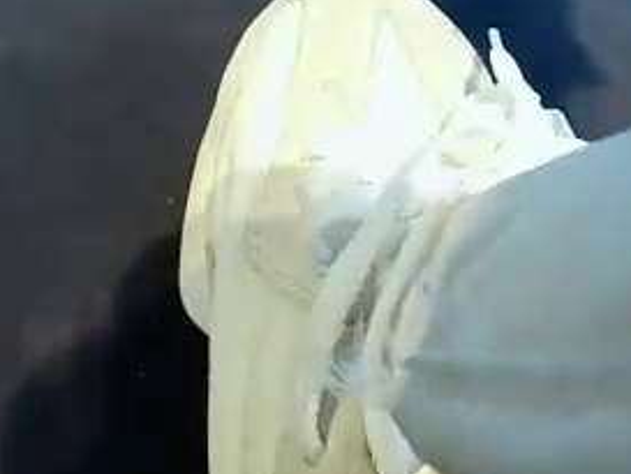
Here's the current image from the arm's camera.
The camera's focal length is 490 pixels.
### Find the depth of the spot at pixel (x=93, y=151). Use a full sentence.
The spot at pixel (x=93, y=151) appears at a camera distance of 0.162 m.

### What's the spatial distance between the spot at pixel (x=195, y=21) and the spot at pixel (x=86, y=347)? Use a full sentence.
The segment joining the spot at pixel (x=195, y=21) and the spot at pixel (x=86, y=347) has a length of 0.135 m.

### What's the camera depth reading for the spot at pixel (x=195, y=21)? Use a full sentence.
The depth of the spot at pixel (x=195, y=21) is 0.186 m.

